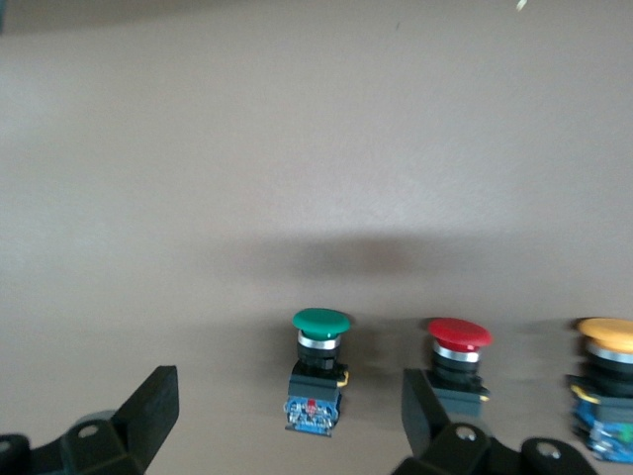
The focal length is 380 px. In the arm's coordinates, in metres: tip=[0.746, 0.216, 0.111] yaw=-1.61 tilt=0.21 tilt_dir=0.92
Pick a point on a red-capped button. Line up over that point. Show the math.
Red-capped button: at (458, 358)
Where the gripper would land: (323, 332)
Offset right in the image ≈ 0.084 m
Offset up in the image ≈ -0.015 m
Image right, in the arm's axes = (cos(yaw), sin(yaw)) = (cos(-1.61), sin(-1.61)) = (-0.039, -0.999)
Image up, in the arm's axes = (-sin(yaw), cos(yaw)) = (0.999, -0.039)
Move = offset right × image right + offset up × image up = 0.084 × (-0.039, -0.999) + (-0.015) × (0.999, -0.039) = (-0.018, -0.083) m
New position = tip + move = (0.746, 0.216) + (-0.018, -0.083) = (0.728, 0.133) m
Length of the move = √((-0.018)² + (-0.083)²) = 0.085 m
Lined up before moving (within 0.02 m)? 0.085 ≥ 0.02, so no
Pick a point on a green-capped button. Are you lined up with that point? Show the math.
Green-capped button: at (320, 368)
Where the gripper would land: (323, 332)
Offset right in the image ≈ -0.004 m
Offset up in the image ≈ -0.026 m
Image right, in the arm's axes = (cos(yaw), sin(yaw)) = (cos(-1.61), sin(-1.61)) = (-0.039, -0.999)
Image up, in the arm's axes = (-sin(yaw), cos(yaw)) = (0.999, -0.039)
Move = offset right × image right + offset up × image up = -0.004 × (-0.039, -0.999) + (-0.026) × (0.999, -0.039) = (-0.026, 0.005) m
New position = tip + move = (0.746, 0.216) + (-0.026, 0.005) = (0.720, 0.221) m
Length of the move = √((-0.026)² + 0.005²) = 0.026 m
Lined up (within 0.02 m)? 0.026 ≥ 0.02, so no
